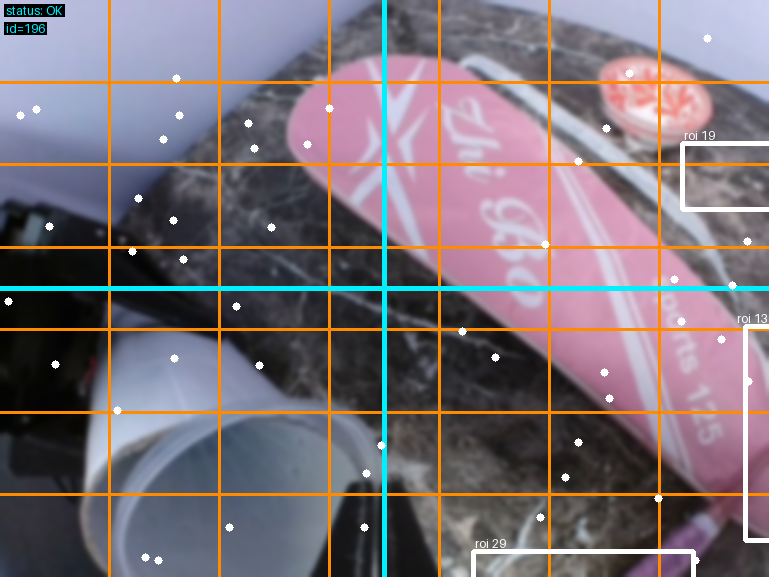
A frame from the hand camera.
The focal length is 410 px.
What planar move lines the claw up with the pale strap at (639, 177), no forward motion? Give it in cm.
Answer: right 23.7 cm / up 4.6 cm
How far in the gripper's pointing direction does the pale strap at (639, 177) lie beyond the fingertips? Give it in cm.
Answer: 26.0 cm
